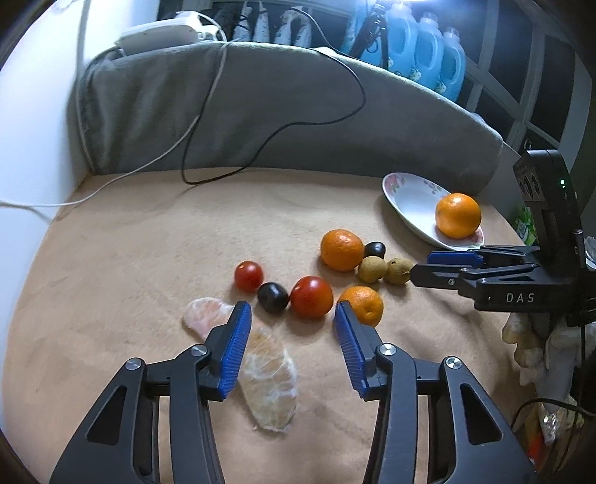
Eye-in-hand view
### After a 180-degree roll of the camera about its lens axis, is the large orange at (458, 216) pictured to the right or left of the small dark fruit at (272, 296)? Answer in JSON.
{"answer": "left"}

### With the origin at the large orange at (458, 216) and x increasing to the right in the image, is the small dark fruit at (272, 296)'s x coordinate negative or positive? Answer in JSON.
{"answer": "negative"}

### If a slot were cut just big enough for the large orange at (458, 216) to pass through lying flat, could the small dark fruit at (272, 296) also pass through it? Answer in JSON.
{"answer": "yes"}

